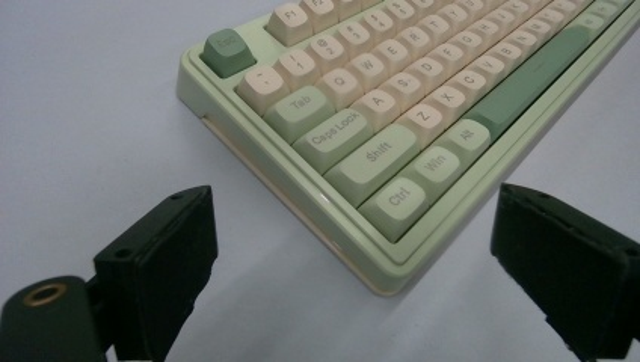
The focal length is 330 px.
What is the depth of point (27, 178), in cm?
14.6
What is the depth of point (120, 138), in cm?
16.2
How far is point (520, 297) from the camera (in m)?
0.131
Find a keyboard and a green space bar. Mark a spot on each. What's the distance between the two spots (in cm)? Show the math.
Keyboard: at (381, 101), depth ≈ 14.5 cm
Green space bar: at (500, 107), depth ≈ 15.3 cm
Gap across the image ≈ 5.8 cm
Depth gap = 15.3 − 14.5 = 0.8 cm
Straight-line distance = √(gap across the image² + depth gap²) = √(5.8² + 0.8²) = 5.9 cm
